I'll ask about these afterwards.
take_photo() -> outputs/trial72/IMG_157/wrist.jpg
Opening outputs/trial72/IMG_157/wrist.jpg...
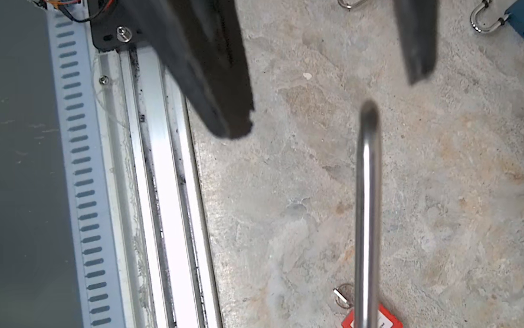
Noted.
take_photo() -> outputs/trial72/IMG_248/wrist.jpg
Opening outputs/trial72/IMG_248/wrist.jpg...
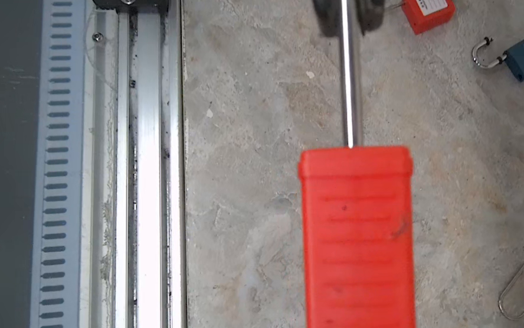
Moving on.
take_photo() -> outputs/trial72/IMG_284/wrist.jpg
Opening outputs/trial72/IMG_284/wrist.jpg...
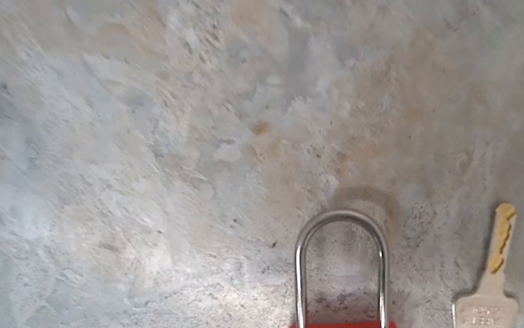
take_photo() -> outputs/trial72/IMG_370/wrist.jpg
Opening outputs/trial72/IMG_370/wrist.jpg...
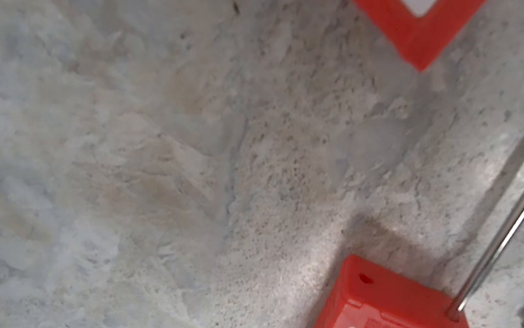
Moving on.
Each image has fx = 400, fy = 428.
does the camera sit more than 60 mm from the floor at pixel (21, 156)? Yep
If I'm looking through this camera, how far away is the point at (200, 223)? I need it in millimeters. That's 122 mm.
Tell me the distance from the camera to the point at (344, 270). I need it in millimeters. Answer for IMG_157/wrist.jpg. It's 378 mm away.
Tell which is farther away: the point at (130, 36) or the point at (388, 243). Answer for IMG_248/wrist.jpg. That's the point at (130, 36).
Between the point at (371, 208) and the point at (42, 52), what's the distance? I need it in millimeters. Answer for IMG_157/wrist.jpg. I get 512 mm.
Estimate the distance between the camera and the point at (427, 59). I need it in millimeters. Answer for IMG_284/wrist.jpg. About 117 mm from the camera.
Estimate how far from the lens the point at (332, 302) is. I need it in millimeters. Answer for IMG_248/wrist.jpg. About 65 mm from the camera.
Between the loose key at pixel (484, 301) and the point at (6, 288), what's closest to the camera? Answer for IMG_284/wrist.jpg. The closer one is the loose key at pixel (484, 301).
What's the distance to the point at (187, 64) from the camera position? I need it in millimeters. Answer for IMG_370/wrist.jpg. Depth: 108 mm.
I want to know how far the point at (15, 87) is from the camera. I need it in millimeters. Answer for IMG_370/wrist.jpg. About 123 mm from the camera.
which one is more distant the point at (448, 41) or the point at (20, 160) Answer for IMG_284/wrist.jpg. The point at (20, 160) is the farther one.
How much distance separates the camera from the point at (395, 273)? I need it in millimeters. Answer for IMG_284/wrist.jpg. Depth: 128 mm.
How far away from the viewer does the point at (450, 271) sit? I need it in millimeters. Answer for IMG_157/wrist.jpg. About 353 mm from the camera.
